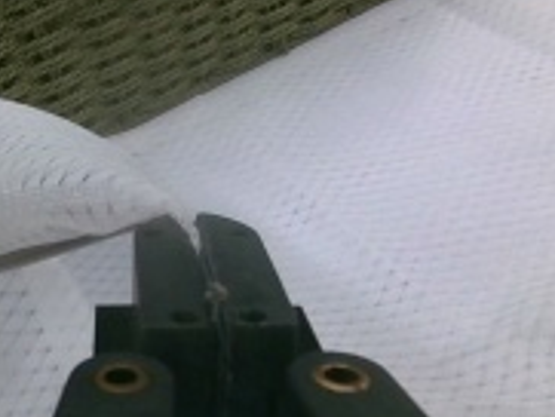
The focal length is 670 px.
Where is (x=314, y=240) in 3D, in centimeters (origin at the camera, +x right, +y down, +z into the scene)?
(1.3, 1.3, 27.2)

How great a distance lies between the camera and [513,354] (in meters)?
0.24

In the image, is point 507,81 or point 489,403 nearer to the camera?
point 489,403

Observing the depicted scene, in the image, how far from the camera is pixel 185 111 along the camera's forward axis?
334 millimetres

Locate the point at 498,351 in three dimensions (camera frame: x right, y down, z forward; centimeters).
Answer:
(7.1, 4.7, 23.8)

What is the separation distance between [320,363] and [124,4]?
25.2 cm

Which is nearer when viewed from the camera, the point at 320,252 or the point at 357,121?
the point at 320,252

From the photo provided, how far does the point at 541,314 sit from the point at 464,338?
0.03 m

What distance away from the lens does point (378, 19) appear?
384 mm

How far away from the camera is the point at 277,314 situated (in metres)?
0.09

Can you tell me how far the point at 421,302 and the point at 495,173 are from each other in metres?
0.08

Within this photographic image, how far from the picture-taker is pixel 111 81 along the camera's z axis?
0.31 m

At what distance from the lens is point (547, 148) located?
30.7 centimetres

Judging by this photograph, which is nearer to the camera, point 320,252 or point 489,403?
point 489,403

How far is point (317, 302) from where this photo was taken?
25.1cm

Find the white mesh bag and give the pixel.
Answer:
[19,191]

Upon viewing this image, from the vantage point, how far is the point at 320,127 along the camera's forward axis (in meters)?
0.32
